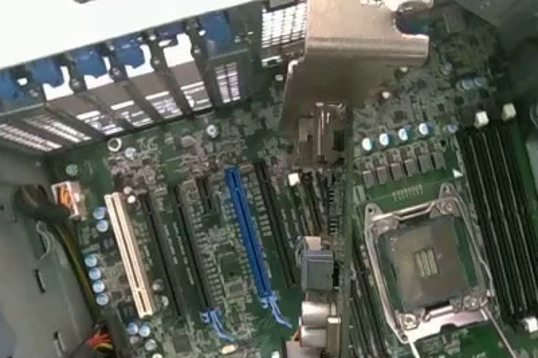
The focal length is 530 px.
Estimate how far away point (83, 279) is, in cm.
36.4
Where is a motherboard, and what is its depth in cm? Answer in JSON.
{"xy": [197, 209], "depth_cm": 36.8}
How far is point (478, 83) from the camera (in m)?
0.366
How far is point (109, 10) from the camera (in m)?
0.213
